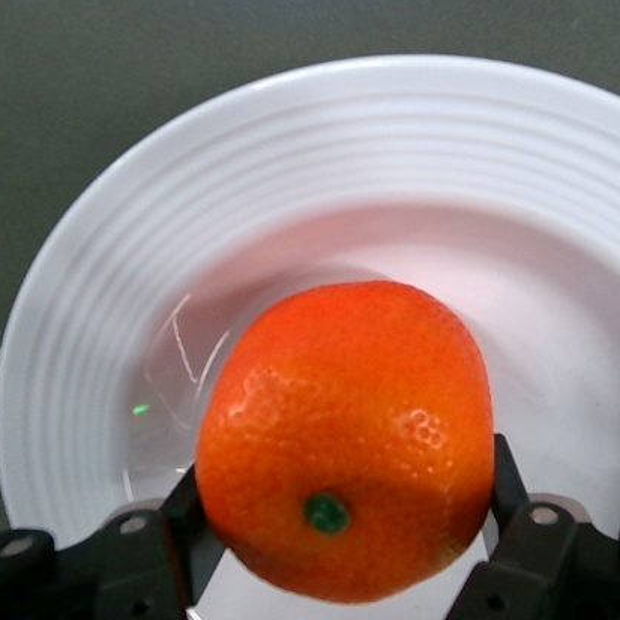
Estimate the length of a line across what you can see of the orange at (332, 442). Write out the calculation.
Real size ≈ 6.0 cm
Endpoints: (199, 446), (492, 438)
Apparent size = √((492 - 199)² + (446 - 438)²) = 293 px
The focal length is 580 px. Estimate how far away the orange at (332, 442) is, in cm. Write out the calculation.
Distance = focal length · real size / apparent size = 580 · 6.0 / 293 = 11.9 cm
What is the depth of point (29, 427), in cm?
14.9
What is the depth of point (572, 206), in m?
0.129
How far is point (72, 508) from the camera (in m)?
0.157
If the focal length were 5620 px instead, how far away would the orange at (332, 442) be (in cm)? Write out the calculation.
Distance = focal length · real size / apparent size = 5620 · 6.0 / 293 = 115.1 cm
